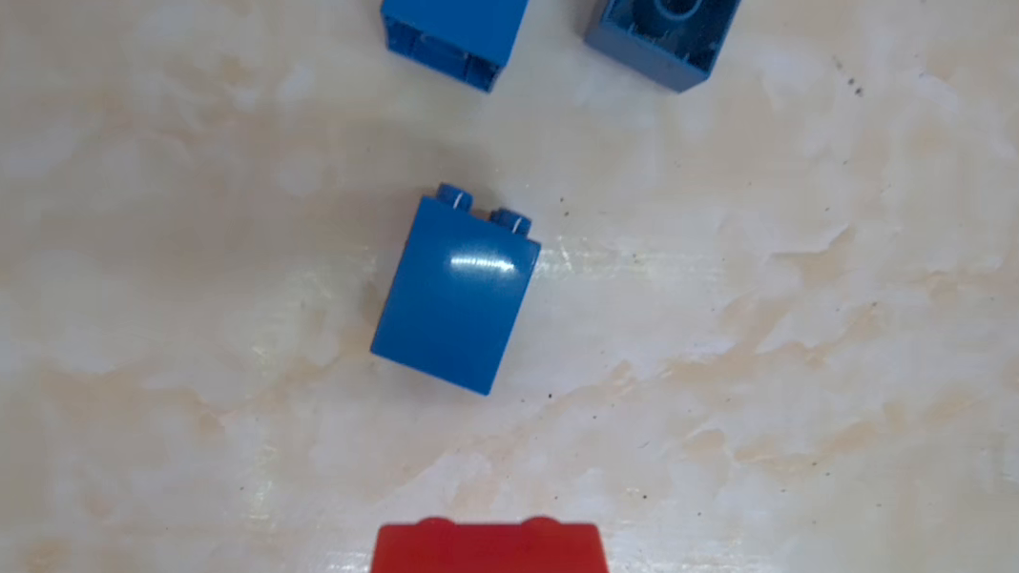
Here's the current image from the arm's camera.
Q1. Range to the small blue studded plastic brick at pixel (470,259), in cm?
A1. 15.4

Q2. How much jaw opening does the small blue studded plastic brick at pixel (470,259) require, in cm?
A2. 3.1

